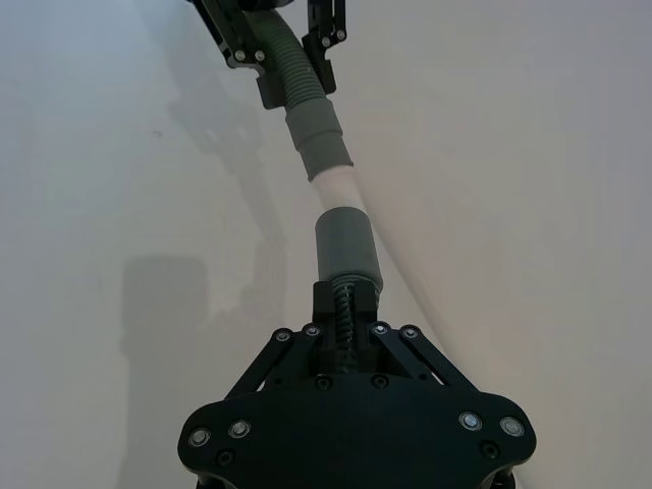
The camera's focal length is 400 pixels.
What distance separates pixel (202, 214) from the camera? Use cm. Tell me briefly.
The camera sees pixel (202, 214) at a depth of 30.3 cm.
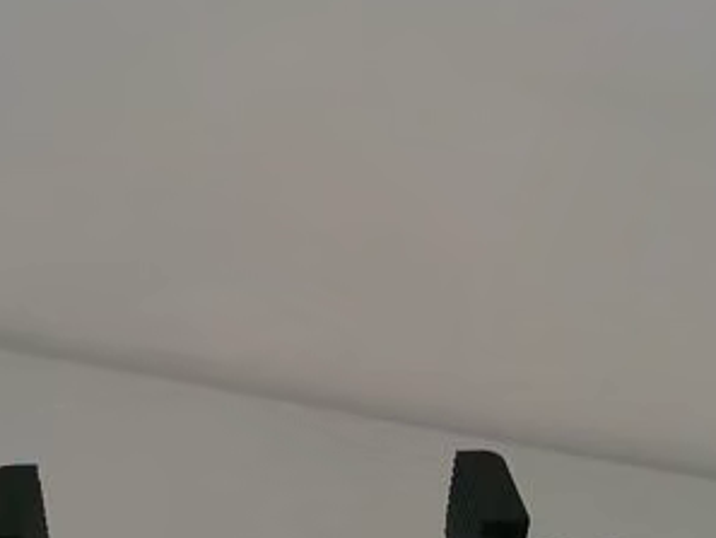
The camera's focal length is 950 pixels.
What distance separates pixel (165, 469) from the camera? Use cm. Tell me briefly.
The camera sees pixel (165, 469) at a depth of 38.6 cm.
